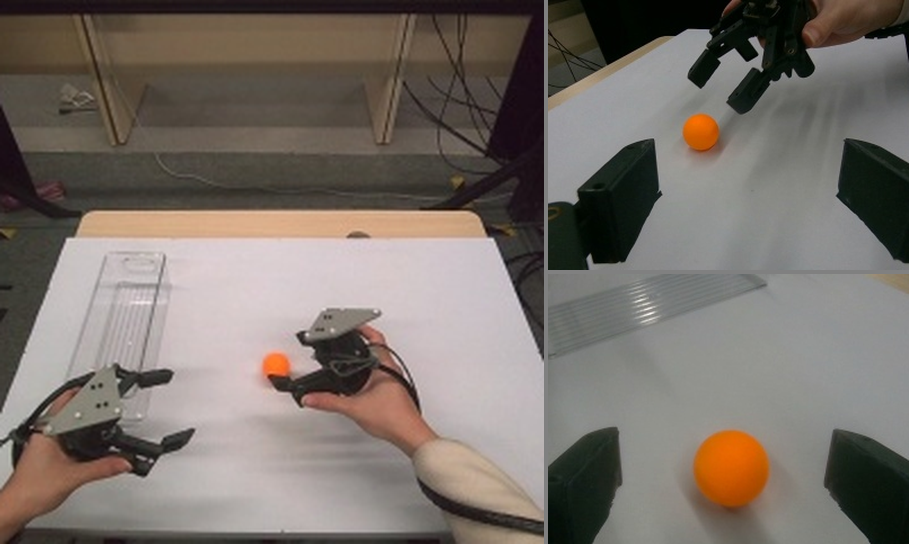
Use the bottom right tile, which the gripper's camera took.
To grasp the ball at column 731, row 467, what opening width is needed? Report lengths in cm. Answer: 4
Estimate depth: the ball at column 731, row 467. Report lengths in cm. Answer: 13
